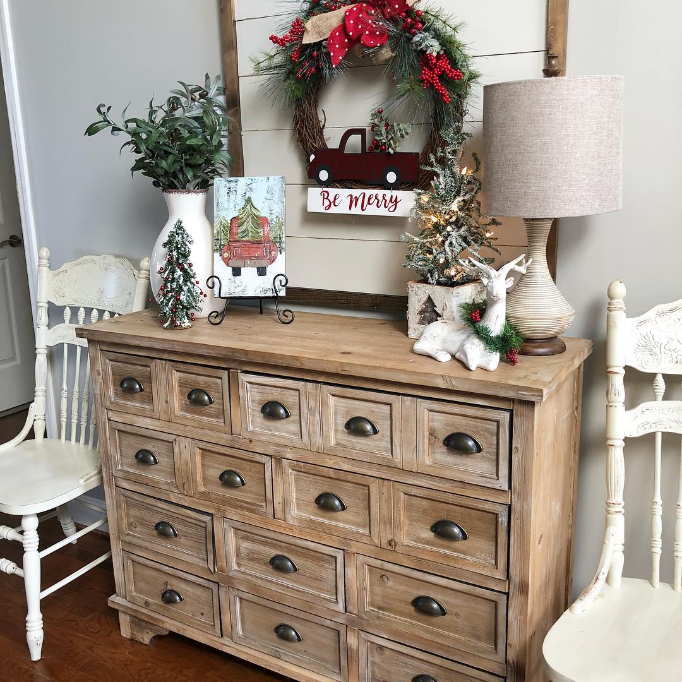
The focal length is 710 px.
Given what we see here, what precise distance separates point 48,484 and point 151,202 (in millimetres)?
963

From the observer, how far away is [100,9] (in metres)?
2.31

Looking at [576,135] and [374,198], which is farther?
[374,198]

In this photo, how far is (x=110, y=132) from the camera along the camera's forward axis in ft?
7.66

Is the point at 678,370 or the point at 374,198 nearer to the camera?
the point at 678,370

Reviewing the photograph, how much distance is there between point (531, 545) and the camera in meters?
1.42

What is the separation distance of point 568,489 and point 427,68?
1.06 meters

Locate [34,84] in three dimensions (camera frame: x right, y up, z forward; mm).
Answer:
(-1099, 920, 2529)

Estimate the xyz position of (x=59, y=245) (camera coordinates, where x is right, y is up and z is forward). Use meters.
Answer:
(-1.05, 0.36, 2.64)

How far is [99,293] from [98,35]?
850mm

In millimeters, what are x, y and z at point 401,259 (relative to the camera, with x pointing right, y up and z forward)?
(165, 222, 1912)

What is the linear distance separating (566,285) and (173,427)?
3.53 feet

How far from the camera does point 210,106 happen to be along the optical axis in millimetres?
1950

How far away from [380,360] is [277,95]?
0.93 metres

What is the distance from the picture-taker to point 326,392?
1.60 metres

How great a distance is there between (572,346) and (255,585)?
1004 millimetres

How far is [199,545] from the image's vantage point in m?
1.93

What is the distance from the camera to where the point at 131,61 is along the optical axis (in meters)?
2.28

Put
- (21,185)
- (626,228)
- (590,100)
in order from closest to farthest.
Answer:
(590,100) → (626,228) → (21,185)

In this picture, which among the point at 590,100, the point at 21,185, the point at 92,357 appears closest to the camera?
the point at 590,100

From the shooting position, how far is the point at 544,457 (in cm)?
144

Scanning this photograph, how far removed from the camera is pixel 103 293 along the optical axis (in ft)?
7.71
